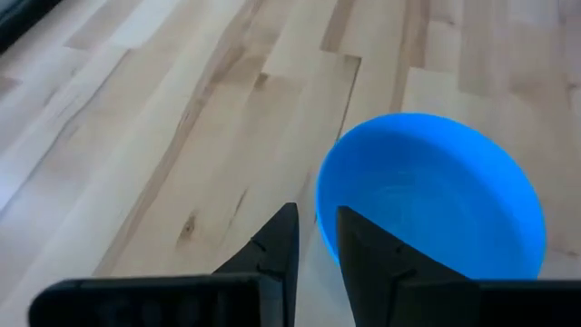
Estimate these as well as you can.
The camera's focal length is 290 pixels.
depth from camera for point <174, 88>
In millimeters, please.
269 mm
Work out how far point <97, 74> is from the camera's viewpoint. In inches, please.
11.1 in
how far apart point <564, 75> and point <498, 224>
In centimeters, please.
18.8 cm
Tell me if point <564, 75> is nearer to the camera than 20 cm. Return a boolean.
false
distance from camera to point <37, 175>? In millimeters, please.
229 mm
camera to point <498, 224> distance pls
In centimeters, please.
16.8 cm
